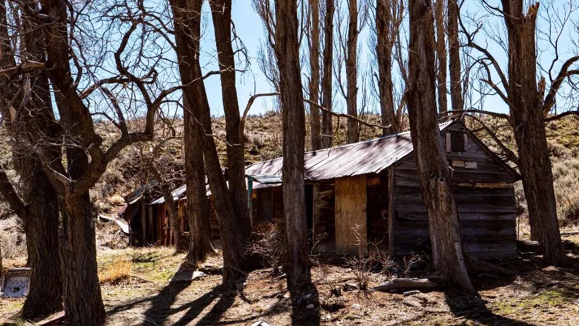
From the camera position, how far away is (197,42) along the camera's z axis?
47.0 ft

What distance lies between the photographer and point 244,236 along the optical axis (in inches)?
534

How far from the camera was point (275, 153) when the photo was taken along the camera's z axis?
113ft

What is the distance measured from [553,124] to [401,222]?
25.6m

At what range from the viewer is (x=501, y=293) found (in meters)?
9.54

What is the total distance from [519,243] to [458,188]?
226 centimetres

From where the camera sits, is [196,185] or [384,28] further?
[384,28]

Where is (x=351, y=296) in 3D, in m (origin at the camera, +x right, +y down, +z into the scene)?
(1.01, 2.19, 10.01)

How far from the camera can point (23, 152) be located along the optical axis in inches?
368

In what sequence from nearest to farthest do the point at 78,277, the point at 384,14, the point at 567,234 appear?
the point at 78,277, the point at 567,234, the point at 384,14

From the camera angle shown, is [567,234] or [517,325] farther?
[567,234]

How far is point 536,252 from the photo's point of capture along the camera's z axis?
1407 centimetres

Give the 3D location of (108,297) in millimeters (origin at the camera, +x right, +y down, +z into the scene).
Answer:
(-3397, 2519, 11831)

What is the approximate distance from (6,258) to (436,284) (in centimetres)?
1257

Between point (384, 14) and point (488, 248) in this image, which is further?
point (384, 14)

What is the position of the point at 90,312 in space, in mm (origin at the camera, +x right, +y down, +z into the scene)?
(-2876, 2172, 9143)

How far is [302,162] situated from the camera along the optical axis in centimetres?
1208

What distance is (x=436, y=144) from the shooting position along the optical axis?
1012 centimetres

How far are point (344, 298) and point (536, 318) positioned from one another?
10.4ft

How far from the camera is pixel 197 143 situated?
14772 millimetres

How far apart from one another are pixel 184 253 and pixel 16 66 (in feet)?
38.4

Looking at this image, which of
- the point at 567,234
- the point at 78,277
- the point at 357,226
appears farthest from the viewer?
the point at 567,234

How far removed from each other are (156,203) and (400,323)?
17.4 meters
